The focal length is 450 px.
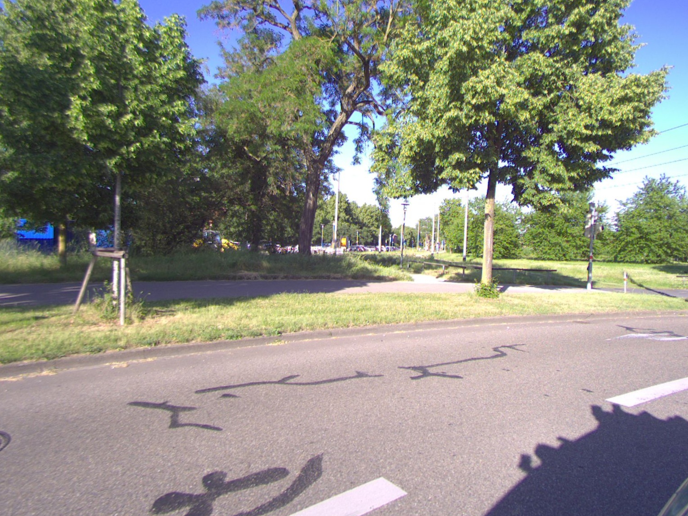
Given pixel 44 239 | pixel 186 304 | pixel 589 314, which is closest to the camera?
pixel 186 304

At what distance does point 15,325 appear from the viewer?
6.88 metres

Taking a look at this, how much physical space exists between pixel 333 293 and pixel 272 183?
14.9 m

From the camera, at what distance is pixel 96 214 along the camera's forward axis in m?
14.3

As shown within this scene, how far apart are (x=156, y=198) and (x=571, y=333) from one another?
755 inches

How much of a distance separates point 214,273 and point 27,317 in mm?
8323

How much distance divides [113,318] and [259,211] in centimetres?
2119

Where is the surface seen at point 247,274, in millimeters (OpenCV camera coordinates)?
(-3484, 588, 16228)

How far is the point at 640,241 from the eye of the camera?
5010 centimetres

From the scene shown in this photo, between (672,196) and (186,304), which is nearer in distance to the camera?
(186,304)

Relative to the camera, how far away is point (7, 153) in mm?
13006

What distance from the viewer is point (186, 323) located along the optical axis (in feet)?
24.8

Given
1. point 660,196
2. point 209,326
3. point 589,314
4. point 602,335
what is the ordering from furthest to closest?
point 660,196 → point 589,314 → point 602,335 → point 209,326

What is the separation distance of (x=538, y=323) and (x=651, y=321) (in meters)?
3.22

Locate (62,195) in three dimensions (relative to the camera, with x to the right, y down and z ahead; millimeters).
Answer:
(-8890, -1899, 14131)

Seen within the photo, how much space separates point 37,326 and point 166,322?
1.84 m

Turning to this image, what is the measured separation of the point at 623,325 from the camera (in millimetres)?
9758

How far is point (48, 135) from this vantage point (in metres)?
7.29

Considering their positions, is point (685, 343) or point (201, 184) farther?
point (201, 184)

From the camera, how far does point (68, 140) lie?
25.2 ft

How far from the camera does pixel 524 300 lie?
1265 centimetres

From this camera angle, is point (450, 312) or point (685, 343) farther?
point (450, 312)

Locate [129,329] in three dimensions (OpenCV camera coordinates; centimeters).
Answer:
(-328, 105, 686)
